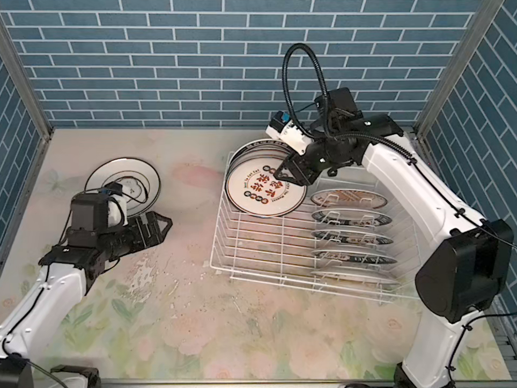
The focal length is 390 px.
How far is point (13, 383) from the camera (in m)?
0.404
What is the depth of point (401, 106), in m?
1.217
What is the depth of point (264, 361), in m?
0.814
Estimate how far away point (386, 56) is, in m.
1.068
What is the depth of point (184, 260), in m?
0.953
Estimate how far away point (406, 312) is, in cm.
88.7
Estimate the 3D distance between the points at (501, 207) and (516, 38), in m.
0.384
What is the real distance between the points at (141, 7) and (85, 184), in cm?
47.6
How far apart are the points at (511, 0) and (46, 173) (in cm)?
124.7
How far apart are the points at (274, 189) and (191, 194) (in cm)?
24.1
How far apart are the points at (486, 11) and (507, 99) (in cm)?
22.5
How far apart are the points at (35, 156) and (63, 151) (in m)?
0.109
